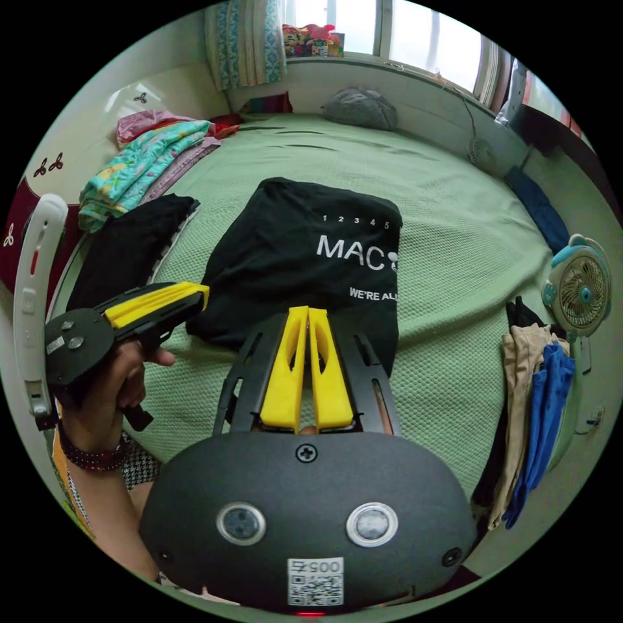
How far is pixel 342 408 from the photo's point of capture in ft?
0.209

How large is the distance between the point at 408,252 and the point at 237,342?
31.4 cm

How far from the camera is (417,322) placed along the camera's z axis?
0.226 meters

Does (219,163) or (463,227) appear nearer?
(463,227)

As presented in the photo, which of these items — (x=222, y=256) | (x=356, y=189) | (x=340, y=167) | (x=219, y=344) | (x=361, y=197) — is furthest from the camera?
(x=340, y=167)

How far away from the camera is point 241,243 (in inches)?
10.25

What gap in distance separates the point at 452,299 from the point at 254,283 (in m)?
0.317

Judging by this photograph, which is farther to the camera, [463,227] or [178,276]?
[463,227]

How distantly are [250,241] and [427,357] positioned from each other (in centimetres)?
31.9

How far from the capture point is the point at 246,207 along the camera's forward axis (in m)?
0.297

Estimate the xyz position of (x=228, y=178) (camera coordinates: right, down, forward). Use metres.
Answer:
(-0.239, -0.382, 0.391)

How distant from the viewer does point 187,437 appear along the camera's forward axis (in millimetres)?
189

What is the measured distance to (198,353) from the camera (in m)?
0.221

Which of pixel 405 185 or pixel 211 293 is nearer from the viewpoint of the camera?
pixel 211 293

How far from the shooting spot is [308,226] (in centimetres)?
27.6

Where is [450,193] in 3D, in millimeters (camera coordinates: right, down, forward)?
(439, -388, 398)

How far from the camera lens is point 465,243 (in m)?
0.301

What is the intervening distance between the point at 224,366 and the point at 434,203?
0.577 metres

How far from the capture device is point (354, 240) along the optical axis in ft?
0.871

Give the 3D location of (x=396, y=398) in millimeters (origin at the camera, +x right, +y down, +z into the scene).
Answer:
(109, 108, 207)

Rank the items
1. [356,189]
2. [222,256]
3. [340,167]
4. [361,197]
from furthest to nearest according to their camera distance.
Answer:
[340,167]
[356,189]
[361,197]
[222,256]

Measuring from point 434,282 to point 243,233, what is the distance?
0.330 m

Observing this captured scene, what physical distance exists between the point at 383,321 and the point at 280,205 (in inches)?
10.51
